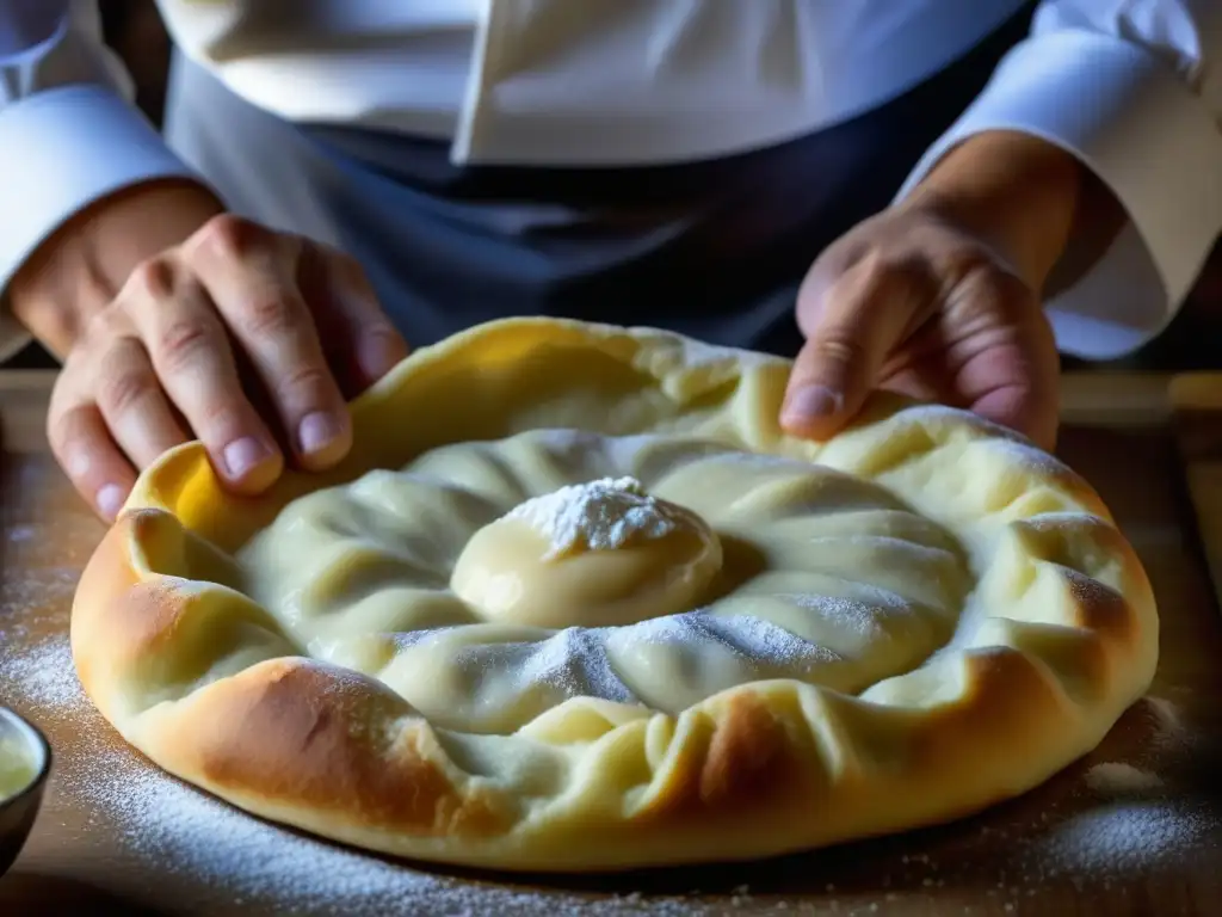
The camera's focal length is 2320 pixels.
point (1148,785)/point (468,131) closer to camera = point (1148,785)
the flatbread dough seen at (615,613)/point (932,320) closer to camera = the flatbread dough seen at (615,613)
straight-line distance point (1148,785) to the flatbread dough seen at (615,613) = 16.3cm
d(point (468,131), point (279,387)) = 18.3cm
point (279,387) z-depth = 79.6cm
